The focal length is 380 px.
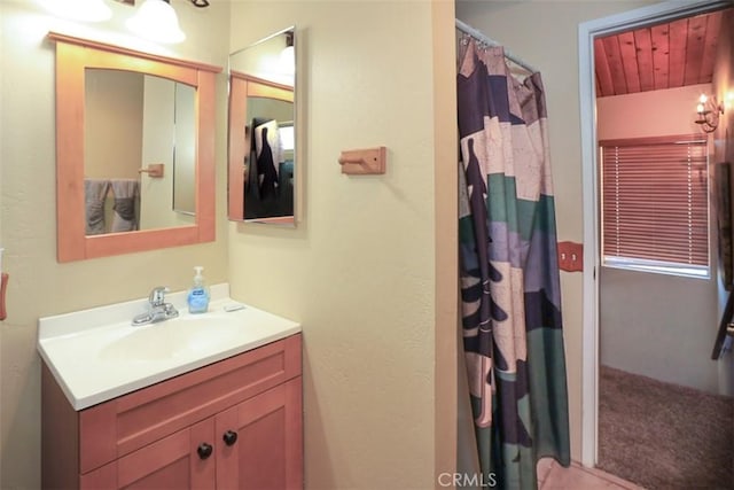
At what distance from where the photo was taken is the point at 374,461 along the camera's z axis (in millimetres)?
1223

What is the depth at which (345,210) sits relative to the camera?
125 cm

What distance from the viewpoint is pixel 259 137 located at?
1.57m

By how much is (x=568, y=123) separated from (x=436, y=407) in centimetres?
156

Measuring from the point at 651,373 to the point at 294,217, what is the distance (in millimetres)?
3150

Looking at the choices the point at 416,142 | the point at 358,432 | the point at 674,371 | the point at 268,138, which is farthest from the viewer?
the point at 674,371

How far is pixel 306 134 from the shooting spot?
1.38 metres

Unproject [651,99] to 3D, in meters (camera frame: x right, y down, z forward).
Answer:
(2.35, -1.20, 3.16)

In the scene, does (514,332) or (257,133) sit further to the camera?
(257,133)

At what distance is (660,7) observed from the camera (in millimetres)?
1648

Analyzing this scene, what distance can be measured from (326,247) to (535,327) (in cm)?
91

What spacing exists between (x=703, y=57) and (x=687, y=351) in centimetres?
209

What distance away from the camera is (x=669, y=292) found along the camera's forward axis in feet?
9.68

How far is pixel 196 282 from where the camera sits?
63.1 inches

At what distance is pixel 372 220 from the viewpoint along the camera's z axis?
118 cm

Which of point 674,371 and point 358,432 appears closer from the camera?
point 358,432

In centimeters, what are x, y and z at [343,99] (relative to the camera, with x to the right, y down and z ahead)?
(-8, -47, 124)

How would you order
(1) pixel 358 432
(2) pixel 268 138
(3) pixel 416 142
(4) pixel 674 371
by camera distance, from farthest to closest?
(4) pixel 674 371, (2) pixel 268 138, (1) pixel 358 432, (3) pixel 416 142

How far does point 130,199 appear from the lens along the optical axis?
148cm

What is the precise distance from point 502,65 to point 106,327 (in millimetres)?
1706

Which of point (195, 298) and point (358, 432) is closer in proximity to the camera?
point (358, 432)

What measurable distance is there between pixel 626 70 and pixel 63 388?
3750 mm

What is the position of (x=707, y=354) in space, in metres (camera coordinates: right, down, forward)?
(2.46, 0.79, 2.77)
